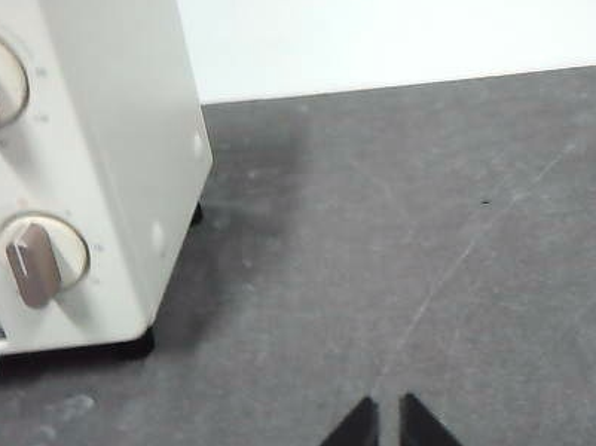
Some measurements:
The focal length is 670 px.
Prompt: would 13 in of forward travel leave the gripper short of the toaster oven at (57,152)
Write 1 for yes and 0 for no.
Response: 0

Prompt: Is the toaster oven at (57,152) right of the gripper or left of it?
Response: left

